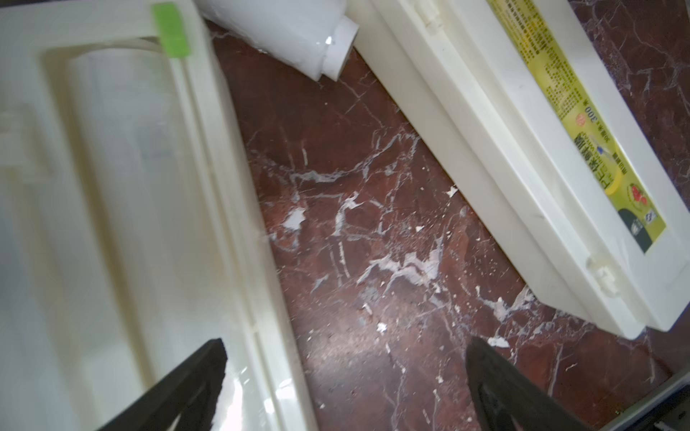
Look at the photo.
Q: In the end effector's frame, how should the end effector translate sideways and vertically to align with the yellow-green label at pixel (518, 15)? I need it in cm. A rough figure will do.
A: 11 centimeters to the right, then 12 centimeters up.
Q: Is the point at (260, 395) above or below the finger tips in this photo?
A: Below.
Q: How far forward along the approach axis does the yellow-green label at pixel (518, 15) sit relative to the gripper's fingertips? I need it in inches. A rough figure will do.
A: Approximately 5 inches.
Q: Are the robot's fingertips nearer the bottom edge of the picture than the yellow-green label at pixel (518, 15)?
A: Yes.
